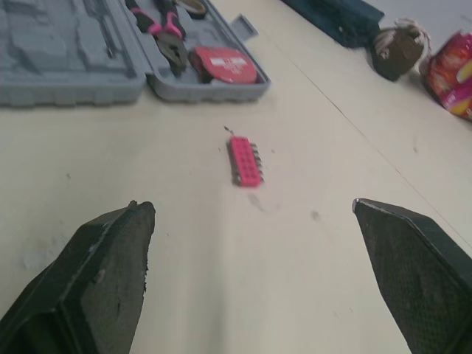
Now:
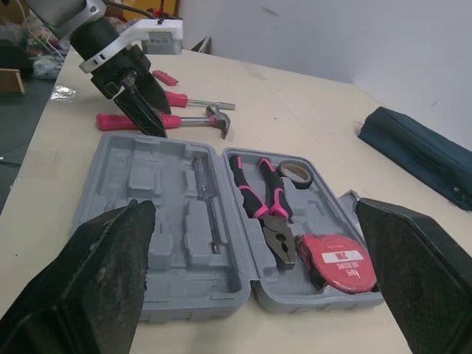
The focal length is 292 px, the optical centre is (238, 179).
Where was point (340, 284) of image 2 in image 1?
[226, 78]
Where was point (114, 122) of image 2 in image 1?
out of view
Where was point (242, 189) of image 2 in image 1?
[134, 12]
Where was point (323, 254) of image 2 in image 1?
[211, 59]
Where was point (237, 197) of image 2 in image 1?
[130, 17]
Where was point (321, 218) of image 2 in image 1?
[214, 40]
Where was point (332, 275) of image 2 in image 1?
[219, 72]
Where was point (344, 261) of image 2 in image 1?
[230, 64]
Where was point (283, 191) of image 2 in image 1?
[177, 16]
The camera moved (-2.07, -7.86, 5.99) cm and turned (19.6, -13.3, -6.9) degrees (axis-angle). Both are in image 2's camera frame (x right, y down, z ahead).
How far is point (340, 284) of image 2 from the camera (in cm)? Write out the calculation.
In image 1: (226, 78)
Lens distortion: small
Corrected for the turn = (226, 78) rotated by (-19.6, 13.3, 6.9) degrees = (300, 184)
Parallax in y = 184 - 284 = -100 px
Pixels from centre = 184 - 179 = 5 px
Depth = (focal length * move down - pixels from centre * move ahead) / parallax = (292 * (-7.86) - 5 * 5.99) / (-100) = (-2295.12 - 29.95) / (-100) = -2325.07 / (-100) = 23.3 cm
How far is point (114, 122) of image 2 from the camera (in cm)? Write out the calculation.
In image 1: out of view, so can't triangulate
Depth ~ 34.3 cm
